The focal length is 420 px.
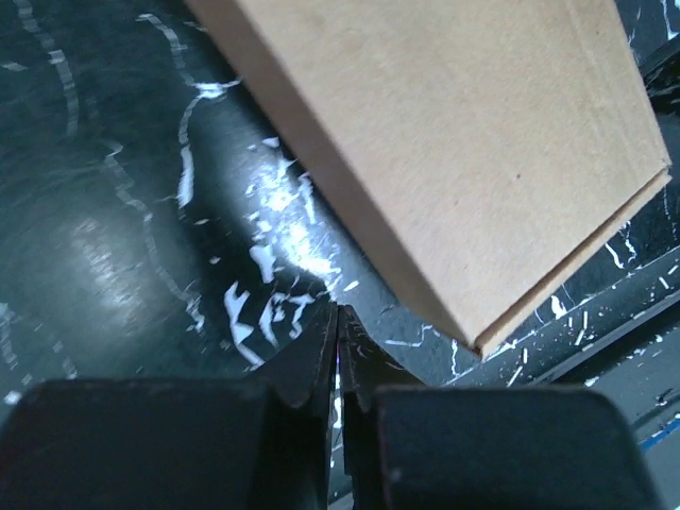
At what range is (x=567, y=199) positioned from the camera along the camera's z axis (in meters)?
0.124

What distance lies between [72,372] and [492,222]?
0.144m

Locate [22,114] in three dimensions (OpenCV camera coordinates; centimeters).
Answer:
(-9.5, -4.3, 12.2)

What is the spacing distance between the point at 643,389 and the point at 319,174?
8.78 inches

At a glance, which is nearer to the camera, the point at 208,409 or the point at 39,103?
the point at 208,409

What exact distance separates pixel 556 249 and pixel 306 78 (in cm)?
8.9

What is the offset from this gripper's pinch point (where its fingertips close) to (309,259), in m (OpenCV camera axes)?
(-0.010, -0.019, 0.008)

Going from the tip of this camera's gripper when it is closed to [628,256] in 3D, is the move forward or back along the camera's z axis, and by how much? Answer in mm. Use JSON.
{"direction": "forward", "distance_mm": 60}

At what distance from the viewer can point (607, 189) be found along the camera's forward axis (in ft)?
0.421

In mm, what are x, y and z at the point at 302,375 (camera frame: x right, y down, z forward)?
(-8, 23, 82)

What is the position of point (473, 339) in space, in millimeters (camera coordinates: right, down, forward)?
(39, 24, 123)

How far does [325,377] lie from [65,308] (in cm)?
10.1

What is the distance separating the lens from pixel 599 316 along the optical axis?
234 millimetres

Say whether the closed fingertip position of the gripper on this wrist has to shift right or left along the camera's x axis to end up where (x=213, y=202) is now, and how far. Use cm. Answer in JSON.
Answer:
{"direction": "left", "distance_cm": 4.3}

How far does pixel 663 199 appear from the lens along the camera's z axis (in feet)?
0.687

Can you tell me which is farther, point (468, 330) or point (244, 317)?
point (244, 317)

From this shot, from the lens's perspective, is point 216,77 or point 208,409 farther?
point 216,77

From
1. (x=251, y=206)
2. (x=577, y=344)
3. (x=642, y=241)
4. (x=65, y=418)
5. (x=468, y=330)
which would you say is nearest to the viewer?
(x=65, y=418)

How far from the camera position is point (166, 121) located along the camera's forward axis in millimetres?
134

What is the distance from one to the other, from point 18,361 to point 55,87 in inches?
3.46

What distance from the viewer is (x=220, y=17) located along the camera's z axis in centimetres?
10.8

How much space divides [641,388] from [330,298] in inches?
7.56

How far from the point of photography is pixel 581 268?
7.90 inches

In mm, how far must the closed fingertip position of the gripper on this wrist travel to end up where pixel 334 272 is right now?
19

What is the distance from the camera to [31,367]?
5.31 inches

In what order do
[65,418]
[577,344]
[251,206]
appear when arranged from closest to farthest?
[65,418], [251,206], [577,344]

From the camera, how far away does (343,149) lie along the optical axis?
0.100 metres
